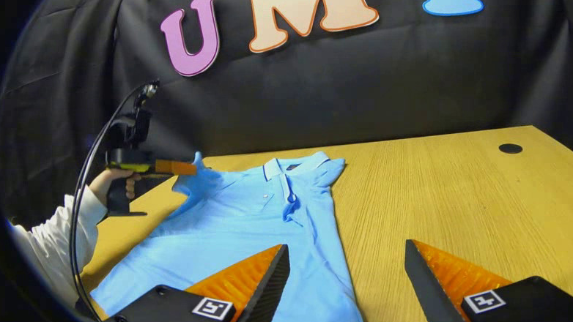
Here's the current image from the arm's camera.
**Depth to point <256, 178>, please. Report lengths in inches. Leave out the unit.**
22.0

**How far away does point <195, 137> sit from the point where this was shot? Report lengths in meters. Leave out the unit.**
0.841

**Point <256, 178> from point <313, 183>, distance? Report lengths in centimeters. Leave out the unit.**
16.5

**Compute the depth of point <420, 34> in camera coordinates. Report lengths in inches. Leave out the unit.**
16.4

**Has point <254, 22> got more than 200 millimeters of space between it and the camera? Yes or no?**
Yes.

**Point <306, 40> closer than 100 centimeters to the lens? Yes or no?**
Yes.

